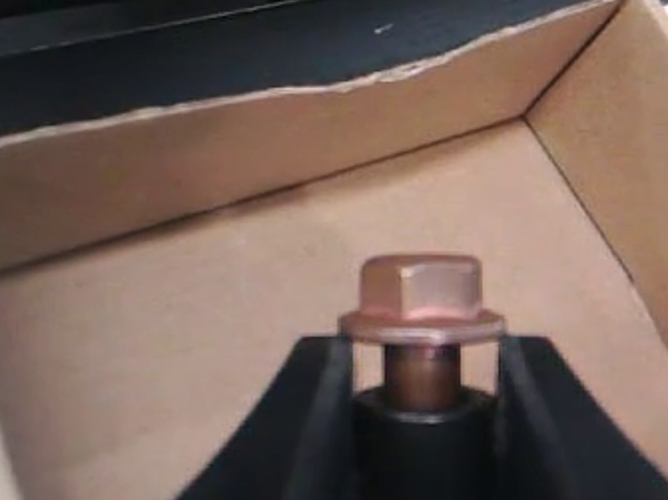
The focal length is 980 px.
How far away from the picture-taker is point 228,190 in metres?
0.208

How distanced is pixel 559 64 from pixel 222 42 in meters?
0.081

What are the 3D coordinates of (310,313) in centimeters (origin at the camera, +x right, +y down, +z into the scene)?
(-0.5, 1.3, 21.1)

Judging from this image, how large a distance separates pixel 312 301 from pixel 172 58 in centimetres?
6.6

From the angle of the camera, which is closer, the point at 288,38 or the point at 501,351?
the point at 501,351

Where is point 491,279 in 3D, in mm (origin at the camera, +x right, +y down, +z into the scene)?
(37, 7, 229)

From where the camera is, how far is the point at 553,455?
3.50 inches

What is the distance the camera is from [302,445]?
9.2cm

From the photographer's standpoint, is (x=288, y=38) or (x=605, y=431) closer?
(x=605, y=431)

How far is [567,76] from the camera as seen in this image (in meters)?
0.237

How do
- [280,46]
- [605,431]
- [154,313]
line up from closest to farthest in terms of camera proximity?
[605,431]
[154,313]
[280,46]

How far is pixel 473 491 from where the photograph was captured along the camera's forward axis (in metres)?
0.106

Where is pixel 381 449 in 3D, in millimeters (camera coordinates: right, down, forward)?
(5, 21, 106)

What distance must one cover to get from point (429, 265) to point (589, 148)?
14.2 cm

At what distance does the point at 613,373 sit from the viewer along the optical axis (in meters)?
0.229

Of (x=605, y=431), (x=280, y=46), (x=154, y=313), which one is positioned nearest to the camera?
(x=605, y=431)

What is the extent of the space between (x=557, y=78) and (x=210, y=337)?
107mm

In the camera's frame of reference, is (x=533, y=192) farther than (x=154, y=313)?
Yes

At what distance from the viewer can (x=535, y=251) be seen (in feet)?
0.774

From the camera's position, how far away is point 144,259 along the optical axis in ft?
0.675

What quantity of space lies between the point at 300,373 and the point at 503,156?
5.96 inches

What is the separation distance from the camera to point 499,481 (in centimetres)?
11.0

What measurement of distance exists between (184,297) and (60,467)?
1.53 inches
